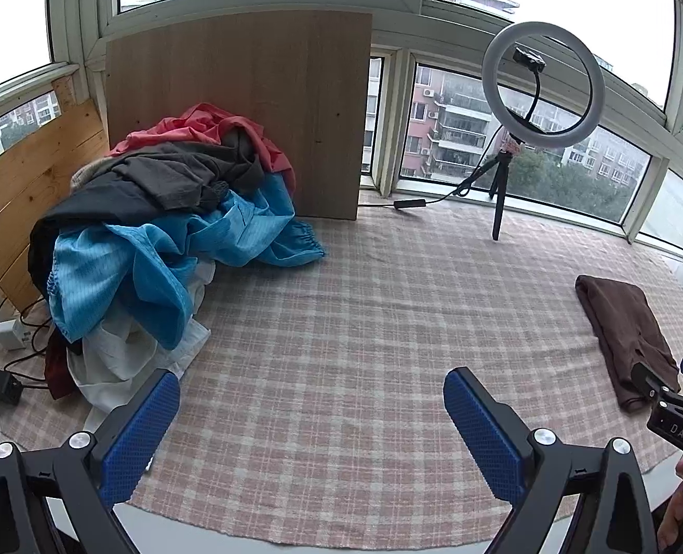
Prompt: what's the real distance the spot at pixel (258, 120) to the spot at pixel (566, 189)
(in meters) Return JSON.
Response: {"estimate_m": 0.820}

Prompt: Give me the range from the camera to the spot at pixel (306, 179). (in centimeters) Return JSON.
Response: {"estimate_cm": 60.2}

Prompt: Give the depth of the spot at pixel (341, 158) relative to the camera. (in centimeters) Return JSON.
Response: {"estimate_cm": 57.9}

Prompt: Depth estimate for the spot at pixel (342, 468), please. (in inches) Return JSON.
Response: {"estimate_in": 11.6}

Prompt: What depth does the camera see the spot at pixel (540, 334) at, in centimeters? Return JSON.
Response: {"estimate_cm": 45.1}

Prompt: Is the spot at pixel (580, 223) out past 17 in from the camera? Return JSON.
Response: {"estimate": true}

